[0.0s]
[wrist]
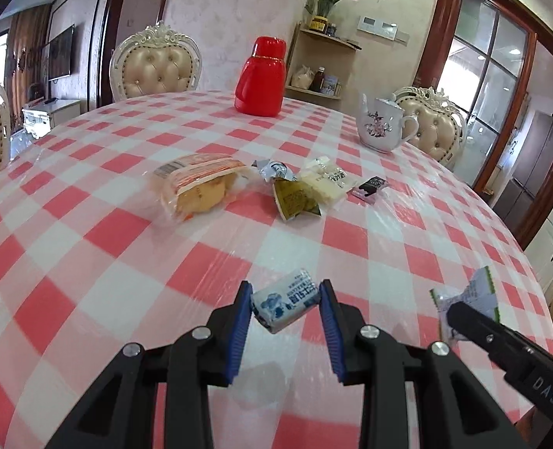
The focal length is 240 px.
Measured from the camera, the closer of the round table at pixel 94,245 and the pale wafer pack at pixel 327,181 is the round table.
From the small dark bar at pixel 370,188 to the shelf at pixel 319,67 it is 47.7 in.
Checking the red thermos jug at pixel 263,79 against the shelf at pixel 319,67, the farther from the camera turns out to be the shelf.
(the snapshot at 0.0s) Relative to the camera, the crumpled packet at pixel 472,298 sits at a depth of 4.5 in.
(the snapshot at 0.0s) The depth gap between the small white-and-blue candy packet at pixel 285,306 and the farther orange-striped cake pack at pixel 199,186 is 3.9 in.
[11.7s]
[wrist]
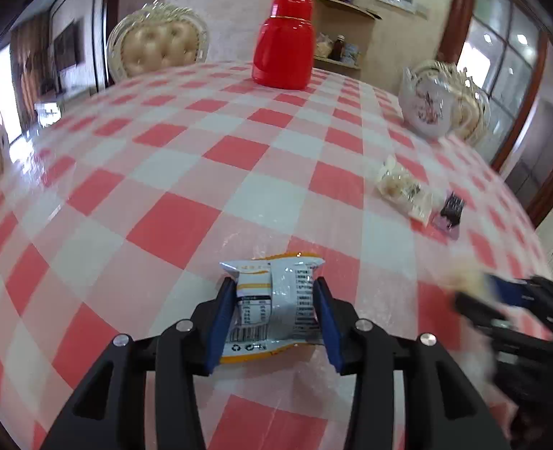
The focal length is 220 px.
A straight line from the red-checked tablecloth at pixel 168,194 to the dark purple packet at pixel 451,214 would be 11.6 in long.
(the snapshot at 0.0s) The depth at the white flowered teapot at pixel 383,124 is 21.4 in.
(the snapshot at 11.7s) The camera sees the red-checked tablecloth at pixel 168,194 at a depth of 6.8 in.
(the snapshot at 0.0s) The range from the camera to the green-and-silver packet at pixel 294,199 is 10.3 in.
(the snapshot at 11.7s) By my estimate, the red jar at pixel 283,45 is 13.7 in from the camera.
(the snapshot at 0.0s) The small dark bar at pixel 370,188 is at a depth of 13.8 in.
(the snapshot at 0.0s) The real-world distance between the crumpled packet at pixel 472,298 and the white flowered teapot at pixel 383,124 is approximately 21.7 in.
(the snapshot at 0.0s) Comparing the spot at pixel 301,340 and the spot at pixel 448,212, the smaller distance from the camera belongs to the spot at pixel 301,340.
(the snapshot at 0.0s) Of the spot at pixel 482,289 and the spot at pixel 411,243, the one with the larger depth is the spot at pixel 411,243.
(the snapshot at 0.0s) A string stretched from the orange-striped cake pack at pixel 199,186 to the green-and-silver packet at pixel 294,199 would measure 4.1 in.
